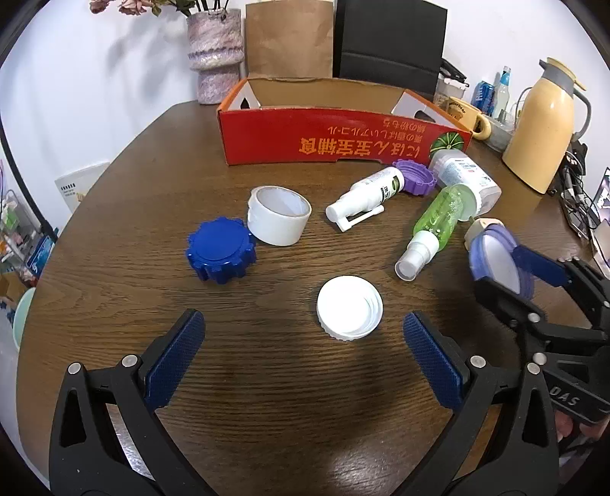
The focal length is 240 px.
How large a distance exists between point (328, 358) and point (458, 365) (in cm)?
8.4

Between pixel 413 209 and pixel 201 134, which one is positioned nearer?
pixel 413 209

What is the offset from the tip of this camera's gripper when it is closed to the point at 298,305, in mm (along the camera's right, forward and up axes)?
(-3, 21, -7)

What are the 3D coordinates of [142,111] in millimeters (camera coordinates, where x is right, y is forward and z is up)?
(-488, 505, 394)

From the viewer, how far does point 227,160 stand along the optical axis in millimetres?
254

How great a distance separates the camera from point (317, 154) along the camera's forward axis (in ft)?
0.85

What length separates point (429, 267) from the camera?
6.89 inches

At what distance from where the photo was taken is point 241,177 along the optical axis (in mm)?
245

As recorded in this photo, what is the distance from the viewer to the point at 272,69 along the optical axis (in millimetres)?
441

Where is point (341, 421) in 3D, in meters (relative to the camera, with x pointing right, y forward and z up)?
(0.021, 0.103, -0.101)

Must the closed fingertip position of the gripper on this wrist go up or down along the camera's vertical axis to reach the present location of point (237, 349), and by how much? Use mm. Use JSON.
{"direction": "down", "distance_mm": 31}

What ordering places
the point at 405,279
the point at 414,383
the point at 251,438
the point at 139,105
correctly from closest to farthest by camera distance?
the point at 251,438 → the point at 414,383 → the point at 405,279 → the point at 139,105

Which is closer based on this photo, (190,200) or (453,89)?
(190,200)

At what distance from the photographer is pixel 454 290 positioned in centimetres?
16.0

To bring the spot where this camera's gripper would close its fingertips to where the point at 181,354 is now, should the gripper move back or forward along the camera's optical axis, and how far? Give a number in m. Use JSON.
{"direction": "back", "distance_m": 0.052}

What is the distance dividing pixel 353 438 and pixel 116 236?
26.1 cm

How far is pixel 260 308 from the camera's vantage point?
0.488ft

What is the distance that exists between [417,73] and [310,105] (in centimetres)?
29.0

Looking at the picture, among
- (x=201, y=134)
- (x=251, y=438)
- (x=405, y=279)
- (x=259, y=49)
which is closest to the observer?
(x=251, y=438)

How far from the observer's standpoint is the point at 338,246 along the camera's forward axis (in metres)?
0.19

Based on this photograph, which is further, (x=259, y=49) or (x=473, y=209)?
(x=259, y=49)

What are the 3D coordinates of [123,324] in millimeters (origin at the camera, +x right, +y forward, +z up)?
(-133, 128, -62)

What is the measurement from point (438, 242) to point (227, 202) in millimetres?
190

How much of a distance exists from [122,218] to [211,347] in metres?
0.18

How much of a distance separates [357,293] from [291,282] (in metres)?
0.05

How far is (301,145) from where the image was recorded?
24.8 centimetres

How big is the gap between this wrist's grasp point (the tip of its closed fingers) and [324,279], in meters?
0.04
